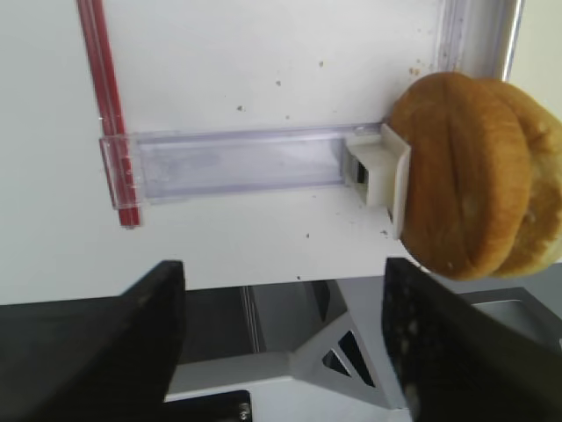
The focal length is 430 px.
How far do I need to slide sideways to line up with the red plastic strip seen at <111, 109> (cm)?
Left 8.2 centimeters
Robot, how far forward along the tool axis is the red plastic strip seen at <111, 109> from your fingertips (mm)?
108 millimeters
